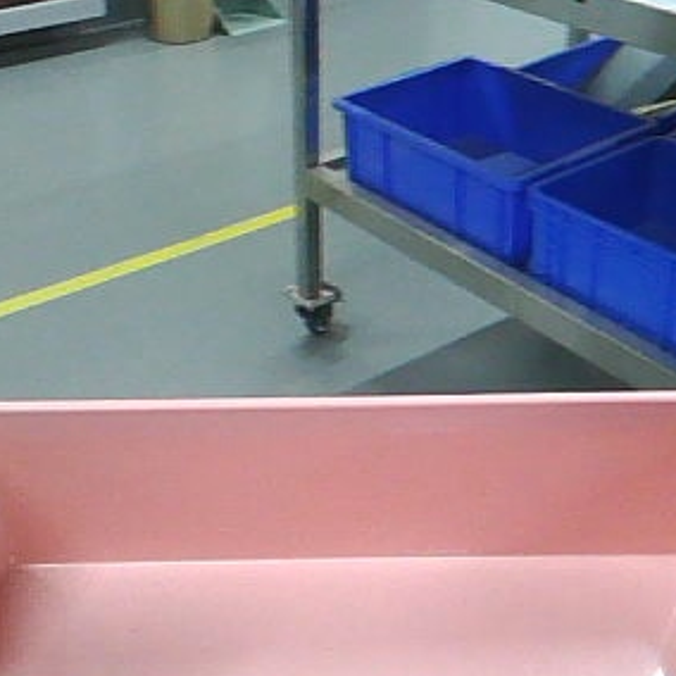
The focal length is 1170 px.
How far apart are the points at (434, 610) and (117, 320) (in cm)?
206.9
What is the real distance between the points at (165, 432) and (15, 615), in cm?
11.3
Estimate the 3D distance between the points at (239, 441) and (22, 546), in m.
0.113
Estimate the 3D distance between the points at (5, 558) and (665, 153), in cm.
155.1
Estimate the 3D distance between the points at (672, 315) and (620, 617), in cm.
123.4
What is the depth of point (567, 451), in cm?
46.2
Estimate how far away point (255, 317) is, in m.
2.478
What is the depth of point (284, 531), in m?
0.490
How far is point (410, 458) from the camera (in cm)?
46.1
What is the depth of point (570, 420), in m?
0.450
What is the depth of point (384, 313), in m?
2.463
